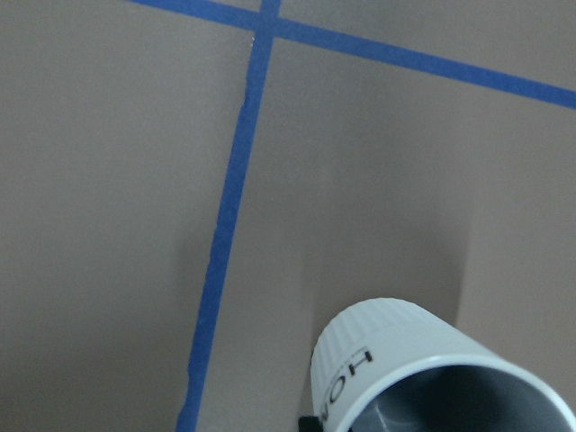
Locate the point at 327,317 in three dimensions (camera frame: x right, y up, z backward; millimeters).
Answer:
(20, -55, -222)

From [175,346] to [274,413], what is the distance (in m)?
0.06

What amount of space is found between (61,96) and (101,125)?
0.02 meters

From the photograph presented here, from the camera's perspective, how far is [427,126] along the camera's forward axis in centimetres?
23.0

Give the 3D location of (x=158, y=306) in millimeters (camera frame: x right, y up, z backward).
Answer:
(-66, -47, -212)

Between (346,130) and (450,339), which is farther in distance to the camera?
(346,130)

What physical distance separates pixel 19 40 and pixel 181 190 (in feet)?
0.35

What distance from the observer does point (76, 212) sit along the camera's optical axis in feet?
0.68

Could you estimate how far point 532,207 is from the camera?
0.24 metres

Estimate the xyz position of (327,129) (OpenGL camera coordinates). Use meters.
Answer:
(0.020, 0.046, -0.223)

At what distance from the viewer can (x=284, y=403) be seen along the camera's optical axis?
21.9 centimetres

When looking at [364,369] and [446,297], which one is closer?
[364,369]

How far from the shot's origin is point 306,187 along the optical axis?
0.22m

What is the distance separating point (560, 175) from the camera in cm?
23.9

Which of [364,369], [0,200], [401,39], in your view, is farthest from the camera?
[401,39]

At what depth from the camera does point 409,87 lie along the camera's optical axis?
22.9 centimetres

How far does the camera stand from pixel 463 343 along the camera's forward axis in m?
0.17

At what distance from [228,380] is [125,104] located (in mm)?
151

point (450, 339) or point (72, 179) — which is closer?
point (450, 339)

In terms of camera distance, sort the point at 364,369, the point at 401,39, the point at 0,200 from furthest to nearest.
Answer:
the point at 401,39
the point at 0,200
the point at 364,369

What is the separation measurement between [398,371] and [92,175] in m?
0.17

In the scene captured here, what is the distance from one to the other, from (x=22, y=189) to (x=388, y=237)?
0.617 ft

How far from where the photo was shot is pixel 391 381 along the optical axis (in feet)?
0.46
